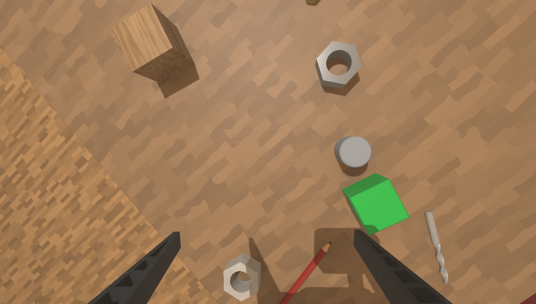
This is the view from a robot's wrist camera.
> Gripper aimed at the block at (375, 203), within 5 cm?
no
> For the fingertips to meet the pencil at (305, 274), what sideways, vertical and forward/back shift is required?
right: 4.3 cm, down: 10.2 cm, forward: 9.9 cm
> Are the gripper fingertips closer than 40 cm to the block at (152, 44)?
yes
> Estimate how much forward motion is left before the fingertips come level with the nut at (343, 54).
11.5 cm
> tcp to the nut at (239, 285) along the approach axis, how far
10.5 cm
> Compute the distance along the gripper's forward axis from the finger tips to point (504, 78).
10.4 cm
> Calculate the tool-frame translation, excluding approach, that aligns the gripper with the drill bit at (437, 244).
right: 17.6 cm, down: 5.8 cm
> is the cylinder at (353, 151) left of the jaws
no
